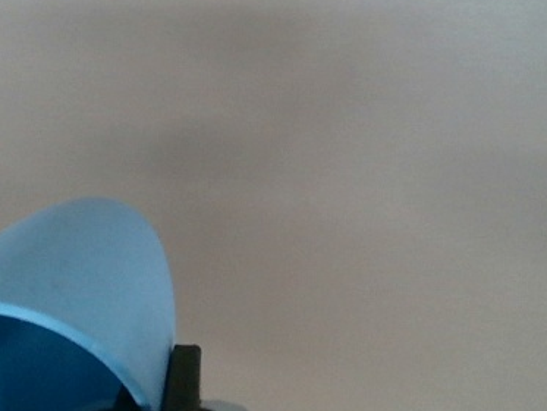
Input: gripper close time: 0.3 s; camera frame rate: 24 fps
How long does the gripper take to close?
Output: The gripper takes 0.3 s to close.
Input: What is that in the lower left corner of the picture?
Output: It is a smooth, curved, hollow blue piece with a rounded top.
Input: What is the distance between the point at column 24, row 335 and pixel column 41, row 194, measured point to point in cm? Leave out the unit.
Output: 32.1
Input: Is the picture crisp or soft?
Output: Soft and slightly grainy
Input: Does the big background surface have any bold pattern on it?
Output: No, it looks mostly plain
